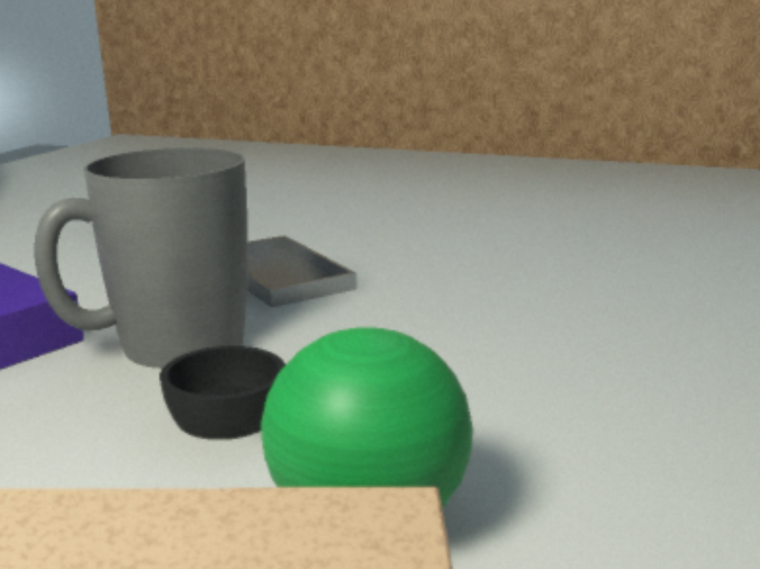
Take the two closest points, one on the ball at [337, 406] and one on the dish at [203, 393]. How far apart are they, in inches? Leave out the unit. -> 1.4
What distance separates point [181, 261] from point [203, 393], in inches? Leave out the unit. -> 2.3
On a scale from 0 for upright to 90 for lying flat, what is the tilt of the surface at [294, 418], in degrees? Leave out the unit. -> 27
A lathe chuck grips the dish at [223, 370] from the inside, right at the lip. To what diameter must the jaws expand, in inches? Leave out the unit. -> 1.8
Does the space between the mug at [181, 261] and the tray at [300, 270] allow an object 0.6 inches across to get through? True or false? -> true
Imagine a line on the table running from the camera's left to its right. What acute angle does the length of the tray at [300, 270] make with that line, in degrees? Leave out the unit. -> 58
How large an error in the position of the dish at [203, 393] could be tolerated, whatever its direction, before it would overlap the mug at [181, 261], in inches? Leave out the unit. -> 0.9
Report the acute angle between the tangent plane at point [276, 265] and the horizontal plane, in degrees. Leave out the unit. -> 0
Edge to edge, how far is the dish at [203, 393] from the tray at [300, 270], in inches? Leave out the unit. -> 4.0
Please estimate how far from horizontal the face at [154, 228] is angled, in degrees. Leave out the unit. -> 89
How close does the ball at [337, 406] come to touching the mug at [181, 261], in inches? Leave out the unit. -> 4.2
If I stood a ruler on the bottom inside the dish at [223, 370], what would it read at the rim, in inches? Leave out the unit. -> 0.7
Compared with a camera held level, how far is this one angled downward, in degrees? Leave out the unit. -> 19
